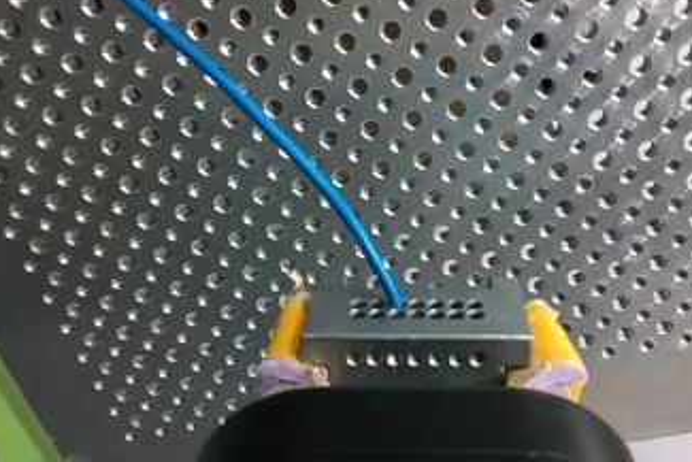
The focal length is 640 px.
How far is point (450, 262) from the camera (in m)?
0.324
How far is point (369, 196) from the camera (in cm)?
31.0
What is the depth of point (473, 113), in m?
0.288
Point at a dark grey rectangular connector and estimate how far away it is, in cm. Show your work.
Location: (446, 341)
Edge pixels: (302, 342), (528, 331)
Apparent size = √((528 − 302)² + (342 − 331)²) = 226 px
Physical size ≈ 4.2 cm
Depth = focal length × physical size ÷ apparent size = 640 × 4.2 ÷ 226 = 11.9 cm
